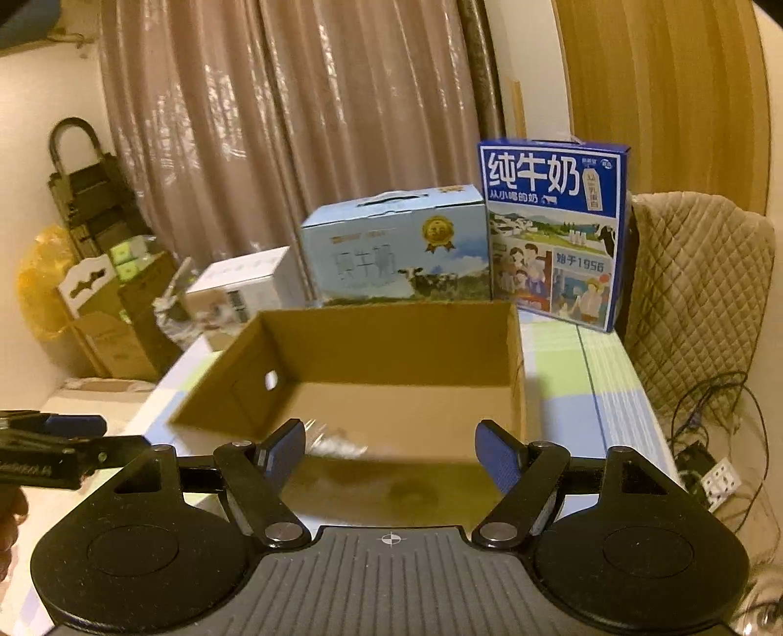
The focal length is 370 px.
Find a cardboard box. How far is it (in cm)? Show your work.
Pixel: (417, 243)
Endpoints: (304, 248), (487, 242)
Size in the image = sqrt((487 - 304)**2 + (248 - 242)**2) = 183 px
Physical size ~ 26.7 cm
Distance from the camera = focal length * physical size / size in the image = 370 * 26.7 / 183 = 54.0 cm
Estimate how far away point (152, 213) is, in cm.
154.1
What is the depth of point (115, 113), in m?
1.217
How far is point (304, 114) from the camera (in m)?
1.194
